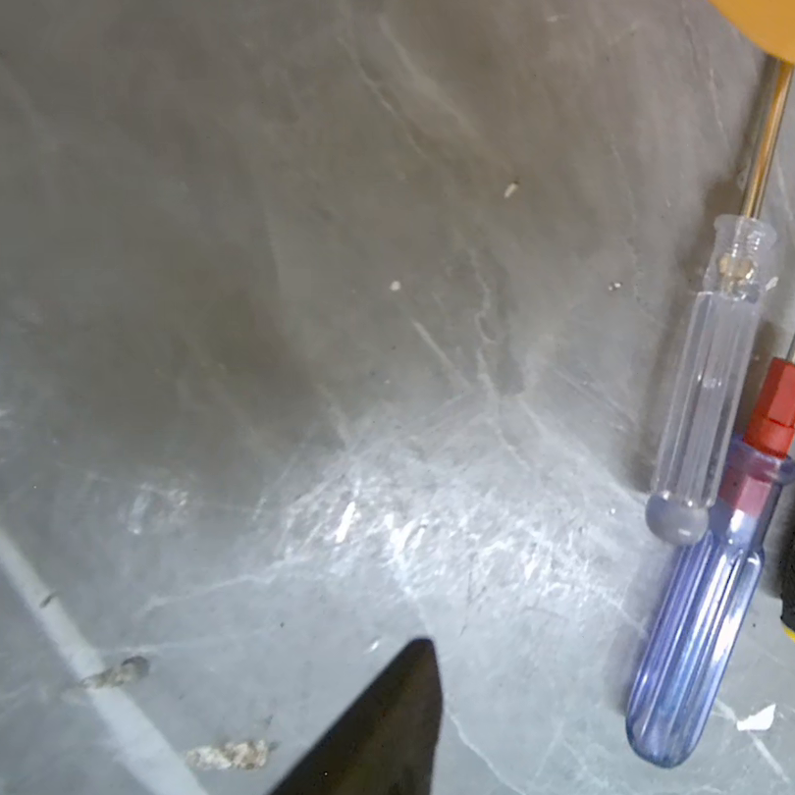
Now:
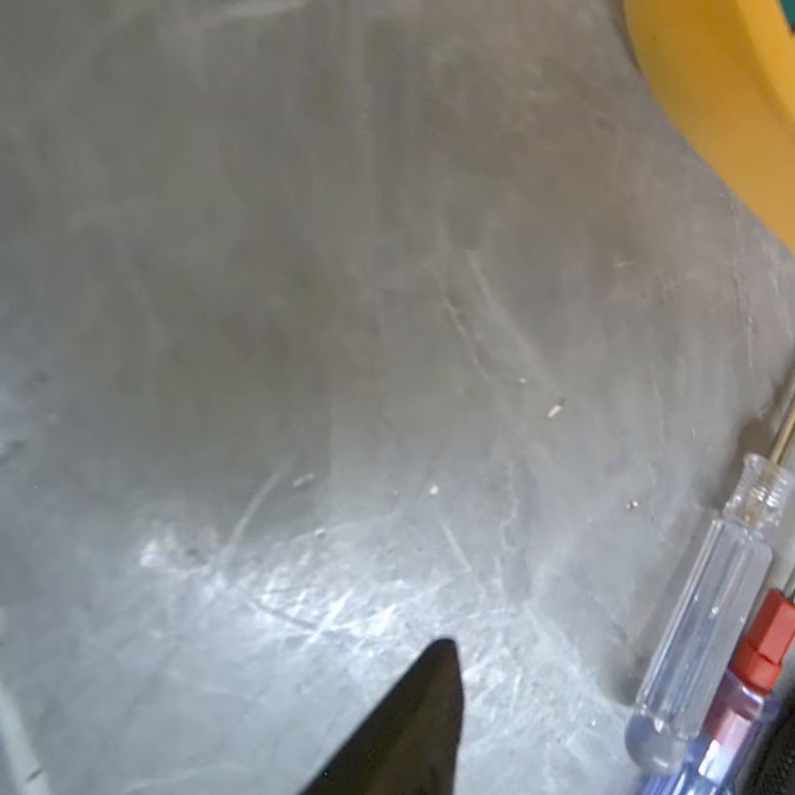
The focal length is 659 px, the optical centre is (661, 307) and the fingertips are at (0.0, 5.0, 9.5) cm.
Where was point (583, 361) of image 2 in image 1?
[532, 132]
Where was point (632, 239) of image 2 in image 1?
out of view
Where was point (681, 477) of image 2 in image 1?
[663, 253]
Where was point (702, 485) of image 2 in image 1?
[683, 257]
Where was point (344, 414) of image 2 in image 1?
[279, 210]
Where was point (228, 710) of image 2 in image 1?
[229, 525]
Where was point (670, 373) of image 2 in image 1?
[631, 139]
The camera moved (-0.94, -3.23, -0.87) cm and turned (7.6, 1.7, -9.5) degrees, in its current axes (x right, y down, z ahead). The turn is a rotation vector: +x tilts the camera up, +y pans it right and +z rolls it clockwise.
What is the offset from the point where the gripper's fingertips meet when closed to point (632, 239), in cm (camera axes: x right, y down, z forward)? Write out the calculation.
In image 1: out of view, so can't triangulate
Depth by eye ≈ 15.4 cm
Right of the camera = (x − centre x) × depth / focal length = (632 − 661) × 15.4 / 659 = -0.7 cm
Down from the camera = (y − centre y) × depth / focal length = (239 − 307) × 15.4 / 659 = -1.6 cm
From the fingertips = (right, down, depth) − fingertips = (-0.7, -1.6, 15.4) − (0.0, 5.0, 9.5) = (-0.7, -6.6, 5.9) cm
Between the fingers? no
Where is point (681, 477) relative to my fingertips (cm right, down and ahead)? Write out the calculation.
In image 1: (663, 253)
Lens distortion: small, but non-square pixels can throw off triangulation
Depth by eye ≈ 17.0 cm
Right of the camera ≈ 0.5 cm
Down from the camera ≈ 4.1 cm
From the fingertips = (right, down, depth) − fingertips = (0.5, 4.1, 17.0) − (0.0, 5.0, 9.5) = (0.5, -0.9, 7.5) cm
Between the fingers? no
